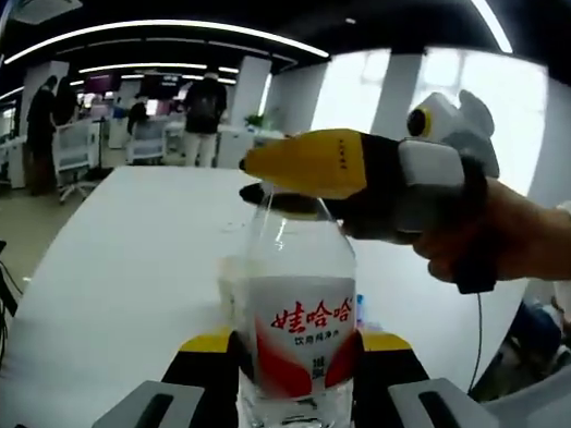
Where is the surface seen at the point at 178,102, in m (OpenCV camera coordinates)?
(-1.719, -1.828, 3.144)

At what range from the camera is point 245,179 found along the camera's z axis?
1016mm

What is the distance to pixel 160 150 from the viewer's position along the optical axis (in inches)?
96.68

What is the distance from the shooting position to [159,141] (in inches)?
94.46

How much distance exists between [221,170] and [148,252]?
0.72 meters

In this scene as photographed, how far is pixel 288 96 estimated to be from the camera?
5.32m

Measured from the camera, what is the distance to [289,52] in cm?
446.2

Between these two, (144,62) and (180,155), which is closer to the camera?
(180,155)

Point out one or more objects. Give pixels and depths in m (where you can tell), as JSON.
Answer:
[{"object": "white table", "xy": [123, 281], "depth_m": 0.326}, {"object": "water bottle", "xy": [296, 335]}]

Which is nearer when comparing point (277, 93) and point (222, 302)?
point (222, 302)

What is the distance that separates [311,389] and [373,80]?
4.00 metres

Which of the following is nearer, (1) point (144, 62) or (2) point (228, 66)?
(1) point (144, 62)

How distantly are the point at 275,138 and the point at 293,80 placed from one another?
2.89m

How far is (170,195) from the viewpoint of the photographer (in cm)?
69.5

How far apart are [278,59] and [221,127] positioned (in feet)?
10.96

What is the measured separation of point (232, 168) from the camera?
321.1cm

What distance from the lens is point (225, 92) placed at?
7.910 ft

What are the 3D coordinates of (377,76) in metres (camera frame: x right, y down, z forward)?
(1.429, -2.202, 2.985)
